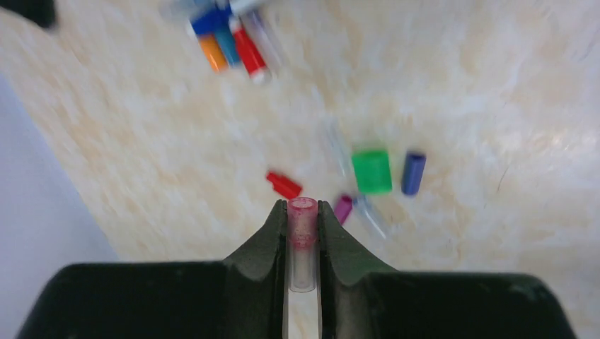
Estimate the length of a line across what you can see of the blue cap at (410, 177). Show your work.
Actual size ≈ 3.2 cm
Opposite edges: (407, 195), (417, 151)
Size in pixels = √((417 − 407)² + (195 − 151)²) = 45 px
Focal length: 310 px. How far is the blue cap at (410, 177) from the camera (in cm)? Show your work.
Distance = focal length × actual size / size in pixels = 310 × 3.2 / 45 = 22.0 cm
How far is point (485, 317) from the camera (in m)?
0.031
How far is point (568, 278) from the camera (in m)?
0.211
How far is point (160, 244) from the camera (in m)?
0.423
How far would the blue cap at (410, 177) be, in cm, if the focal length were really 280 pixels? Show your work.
Distance = focal length × actual size / size in pixels = 280 × 3.2 / 45 = 19.9 cm
